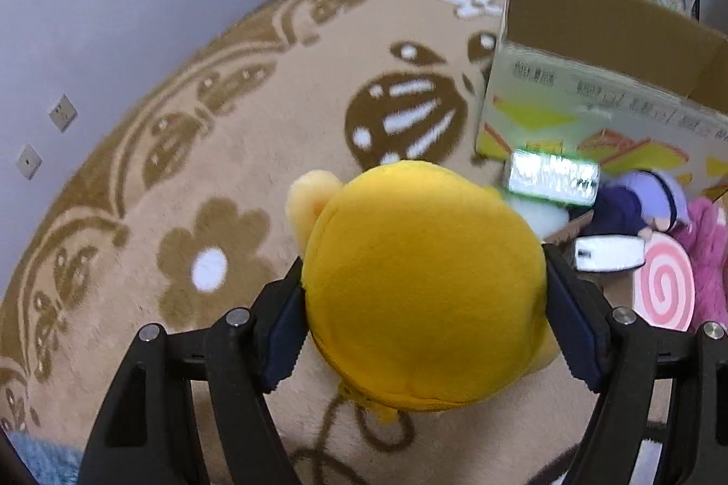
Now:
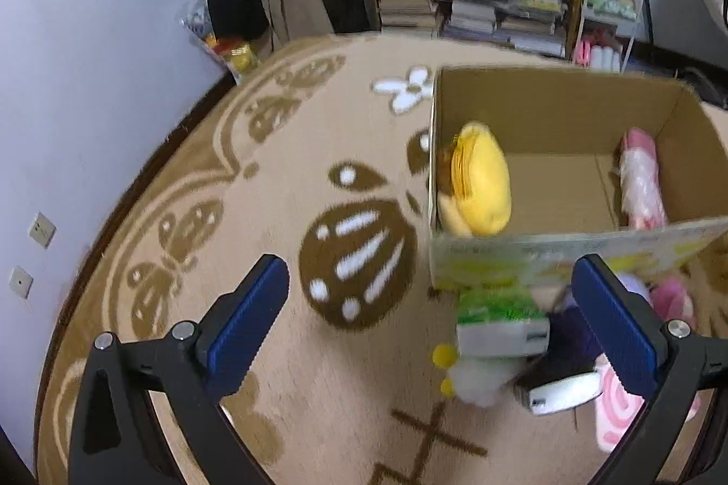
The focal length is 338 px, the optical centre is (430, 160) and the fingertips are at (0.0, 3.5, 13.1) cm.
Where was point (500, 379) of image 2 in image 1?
[542, 227]
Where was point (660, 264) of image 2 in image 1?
[691, 184]
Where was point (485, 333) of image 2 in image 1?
[535, 166]
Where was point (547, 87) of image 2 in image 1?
[610, 5]
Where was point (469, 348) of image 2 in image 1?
[516, 182]
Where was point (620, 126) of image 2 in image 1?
[667, 58]
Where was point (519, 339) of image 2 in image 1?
[567, 182]
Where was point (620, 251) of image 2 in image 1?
[661, 135]
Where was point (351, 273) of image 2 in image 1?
[397, 130]
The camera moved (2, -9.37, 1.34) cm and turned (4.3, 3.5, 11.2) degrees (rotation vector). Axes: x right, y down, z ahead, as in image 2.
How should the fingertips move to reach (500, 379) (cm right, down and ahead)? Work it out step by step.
Same point in image 1: (542, 227)
Lens distortion: too large to triangulate
Depth ≈ 17.4 cm
Right of the camera ≈ 4.3 cm
Down from the camera ≈ 13.6 cm
Offset = (right, down, depth) − fingertips = (4.3, 13.6, 17.4) − (0.0, 3.5, 13.1) = (4.3, 10.1, 4.3) cm
Would closing now pinch that exact spot? no
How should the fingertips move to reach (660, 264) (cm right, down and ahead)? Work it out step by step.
Same point in image 1: (691, 184)
Lens distortion: too large to triangulate
Depth ≈ 22.7 cm
Right of the camera ≈ 19.5 cm
Down from the camera ≈ 8.8 cm
Offset = (right, down, depth) − fingertips = (19.5, 8.8, 22.7) − (0.0, 3.5, 13.1) = (19.5, 5.3, 9.6) cm
Would closing now pinch that exact spot? no
